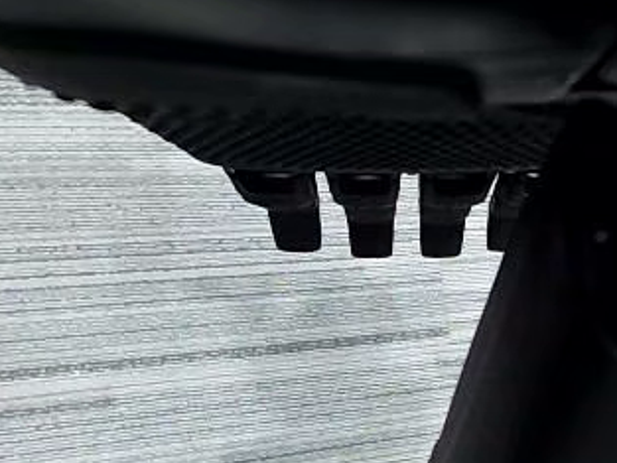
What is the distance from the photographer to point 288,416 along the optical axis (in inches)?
23.65

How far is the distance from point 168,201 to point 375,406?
0.298 metres

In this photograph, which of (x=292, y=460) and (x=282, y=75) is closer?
(x=282, y=75)

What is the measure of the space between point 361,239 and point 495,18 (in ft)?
0.532

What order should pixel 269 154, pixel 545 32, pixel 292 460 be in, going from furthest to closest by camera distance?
pixel 292 460 → pixel 269 154 → pixel 545 32

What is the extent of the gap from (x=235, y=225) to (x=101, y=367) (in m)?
0.189

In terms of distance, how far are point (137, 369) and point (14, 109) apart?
0.921 ft

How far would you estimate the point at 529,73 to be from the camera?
5.2 centimetres

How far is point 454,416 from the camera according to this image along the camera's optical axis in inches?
2.61

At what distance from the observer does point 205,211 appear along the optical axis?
2.152ft

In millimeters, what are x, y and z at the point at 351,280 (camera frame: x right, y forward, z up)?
(47, 647, -53)

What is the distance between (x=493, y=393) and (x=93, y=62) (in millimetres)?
48

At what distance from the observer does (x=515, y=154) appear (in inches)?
3.07

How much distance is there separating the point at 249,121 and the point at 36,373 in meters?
0.593

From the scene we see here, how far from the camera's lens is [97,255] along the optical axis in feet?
2.085

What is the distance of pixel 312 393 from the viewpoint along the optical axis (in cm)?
60.9

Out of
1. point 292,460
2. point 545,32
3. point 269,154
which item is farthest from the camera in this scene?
point 292,460

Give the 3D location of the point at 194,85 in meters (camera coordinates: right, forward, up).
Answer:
(-0.010, 0.063, 0.013)

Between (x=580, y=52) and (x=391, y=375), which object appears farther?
(x=391, y=375)

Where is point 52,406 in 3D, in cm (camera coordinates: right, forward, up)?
(-23.5, 59.3, -16.6)

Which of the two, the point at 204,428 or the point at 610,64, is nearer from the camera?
the point at 610,64

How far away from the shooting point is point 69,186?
653 millimetres

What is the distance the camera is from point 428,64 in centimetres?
5.3
